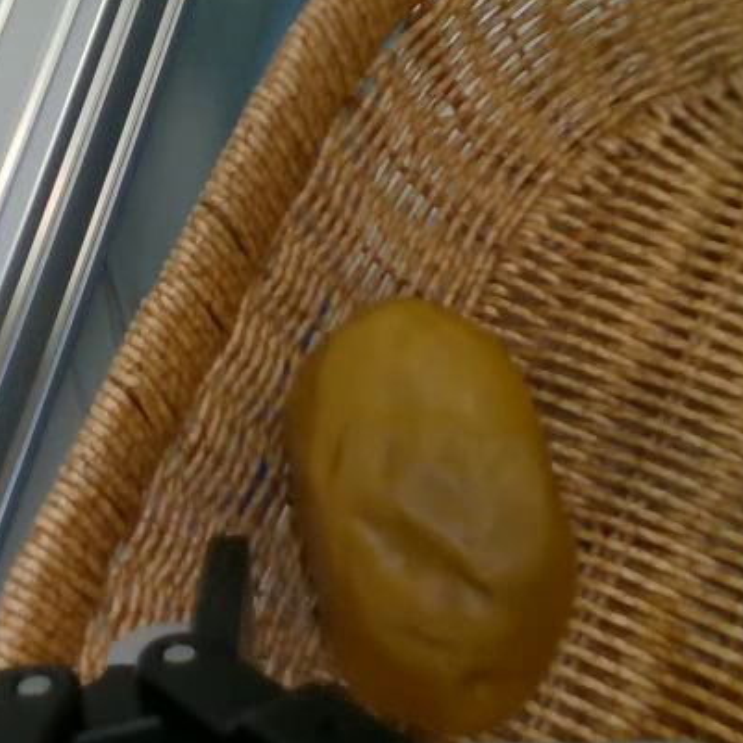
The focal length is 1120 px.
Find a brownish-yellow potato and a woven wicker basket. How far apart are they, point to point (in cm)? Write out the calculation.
Brownish-yellow potato: at (434, 514), depth ≈ 21.6 cm
Woven wicker basket: at (656, 208), depth ≈ 28.2 cm
Difference across the image ≈ 9.4 cm
Depth difference = 28.2 − 21.6 = 6.6 cm
Distance = √(difference across the image² + depth difference²) = √(9.4² + 6.6²) = 11.5 cm
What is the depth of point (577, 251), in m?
0.283
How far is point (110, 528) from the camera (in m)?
0.236
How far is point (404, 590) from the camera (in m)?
0.215
